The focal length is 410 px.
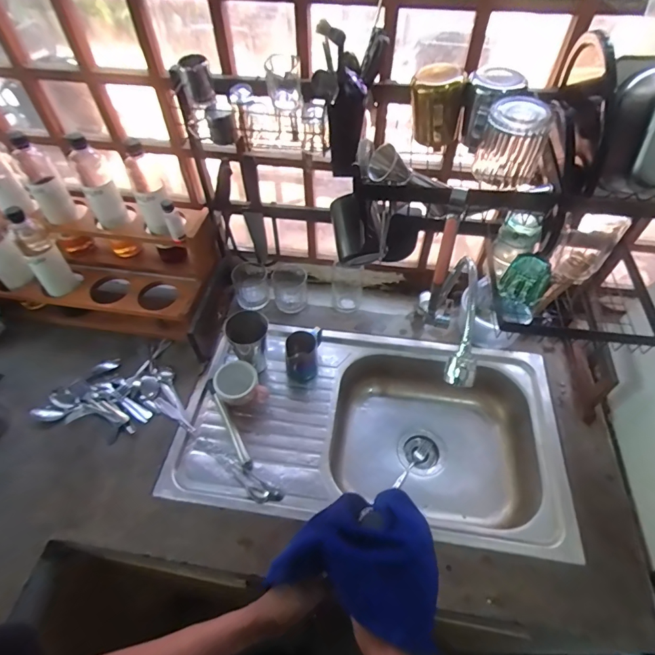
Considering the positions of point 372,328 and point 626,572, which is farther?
point 372,328

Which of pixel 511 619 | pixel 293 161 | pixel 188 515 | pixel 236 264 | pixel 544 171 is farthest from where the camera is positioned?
pixel 236 264

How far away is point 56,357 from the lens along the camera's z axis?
3.163ft

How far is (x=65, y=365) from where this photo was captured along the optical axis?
944mm

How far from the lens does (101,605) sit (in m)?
0.82

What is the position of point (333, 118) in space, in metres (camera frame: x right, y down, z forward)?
(0.009, -0.331, 0.651)

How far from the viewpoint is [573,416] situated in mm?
845

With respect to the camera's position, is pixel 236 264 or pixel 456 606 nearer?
pixel 456 606

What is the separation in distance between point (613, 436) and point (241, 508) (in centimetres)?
74.1

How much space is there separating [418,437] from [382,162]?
663mm

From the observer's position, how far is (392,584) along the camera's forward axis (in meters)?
0.42

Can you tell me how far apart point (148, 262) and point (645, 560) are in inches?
45.64

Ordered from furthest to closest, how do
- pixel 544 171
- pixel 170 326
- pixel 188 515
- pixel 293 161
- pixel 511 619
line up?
pixel 170 326 > pixel 293 161 > pixel 188 515 > pixel 511 619 > pixel 544 171

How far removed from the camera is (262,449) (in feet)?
2.73

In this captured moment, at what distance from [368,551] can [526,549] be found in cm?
41.2

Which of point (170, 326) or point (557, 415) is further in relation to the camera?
point (170, 326)

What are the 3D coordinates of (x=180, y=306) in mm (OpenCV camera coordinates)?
(-327, -48, 915)

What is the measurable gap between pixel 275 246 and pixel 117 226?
37.0 centimetres

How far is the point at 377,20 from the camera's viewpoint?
1.954 ft

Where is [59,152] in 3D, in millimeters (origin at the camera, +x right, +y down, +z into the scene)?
(-586, -381, 896)

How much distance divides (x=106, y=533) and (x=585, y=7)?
110.5 cm

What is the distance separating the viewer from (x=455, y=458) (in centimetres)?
102.2

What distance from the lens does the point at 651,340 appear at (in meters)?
0.67
